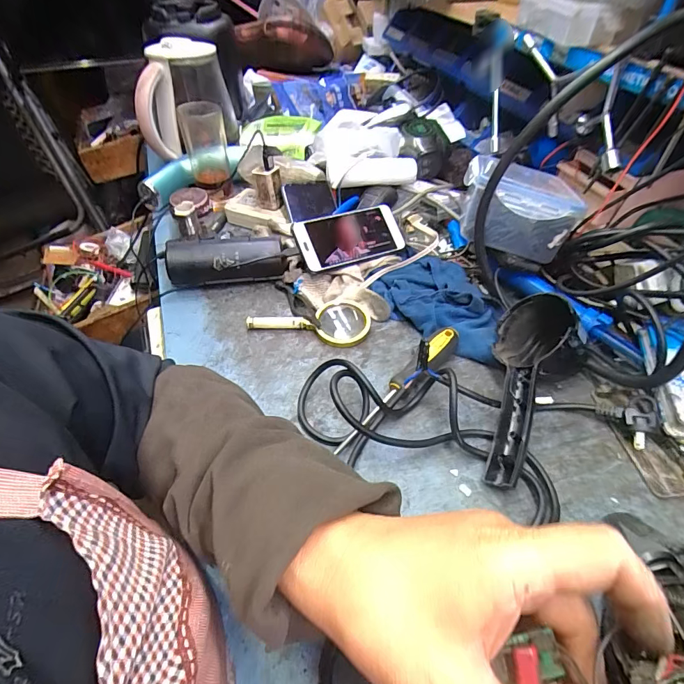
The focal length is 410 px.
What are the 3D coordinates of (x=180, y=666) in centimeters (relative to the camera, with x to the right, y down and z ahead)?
(-8.2, 16.5, 20.9)

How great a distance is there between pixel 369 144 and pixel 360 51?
1.650ft

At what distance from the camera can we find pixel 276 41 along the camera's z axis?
83.5 cm

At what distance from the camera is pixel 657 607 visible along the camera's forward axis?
0.532ft

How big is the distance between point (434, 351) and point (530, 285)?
0.569 ft

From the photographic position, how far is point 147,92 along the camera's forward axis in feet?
2.26

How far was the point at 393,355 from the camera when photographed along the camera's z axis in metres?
0.49

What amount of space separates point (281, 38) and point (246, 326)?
26.95 inches

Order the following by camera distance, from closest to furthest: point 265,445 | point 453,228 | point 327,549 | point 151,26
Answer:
point 327,549 → point 265,445 → point 453,228 → point 151,26

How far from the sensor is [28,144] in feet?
4.98

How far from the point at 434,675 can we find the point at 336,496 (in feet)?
0.28

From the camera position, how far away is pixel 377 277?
0.57m

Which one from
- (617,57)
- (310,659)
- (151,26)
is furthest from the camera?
(151,26)

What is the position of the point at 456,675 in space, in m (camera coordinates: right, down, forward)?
(0.043, 0.125, 0.154)

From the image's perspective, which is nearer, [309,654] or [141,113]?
[309,654]

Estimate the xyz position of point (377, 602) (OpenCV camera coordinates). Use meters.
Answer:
(0.015, 0.110, 0.173)

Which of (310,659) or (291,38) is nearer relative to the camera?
(310,659)

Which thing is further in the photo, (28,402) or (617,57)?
(617,57)

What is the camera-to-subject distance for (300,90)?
80.9 centimetres

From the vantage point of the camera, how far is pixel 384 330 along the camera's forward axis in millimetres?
520

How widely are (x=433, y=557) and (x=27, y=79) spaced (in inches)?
74.03

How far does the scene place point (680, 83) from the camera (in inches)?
15.13

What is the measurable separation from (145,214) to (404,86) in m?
0.63
